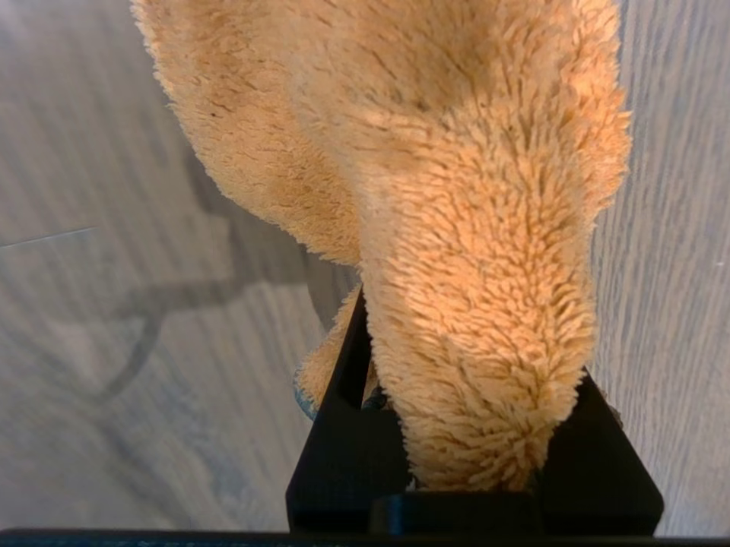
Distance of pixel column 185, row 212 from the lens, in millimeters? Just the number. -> 186
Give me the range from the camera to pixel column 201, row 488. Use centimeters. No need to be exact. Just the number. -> 27
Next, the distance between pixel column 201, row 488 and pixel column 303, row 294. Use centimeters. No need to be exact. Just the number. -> 14
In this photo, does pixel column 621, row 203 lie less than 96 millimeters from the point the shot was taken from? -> no
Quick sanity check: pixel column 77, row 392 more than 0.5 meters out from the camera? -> no
